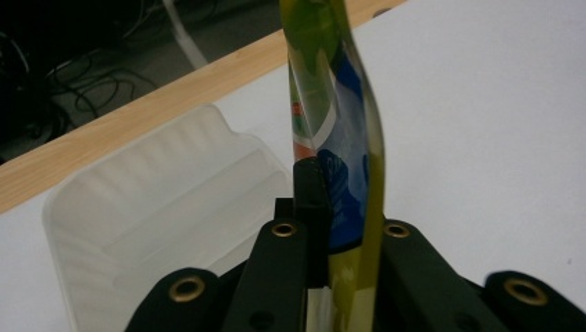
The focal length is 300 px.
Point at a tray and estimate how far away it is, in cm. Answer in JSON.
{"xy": [159, 201], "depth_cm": 23.7}
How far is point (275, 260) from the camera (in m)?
0.063
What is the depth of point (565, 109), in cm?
29.2
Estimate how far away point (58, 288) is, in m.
0.245
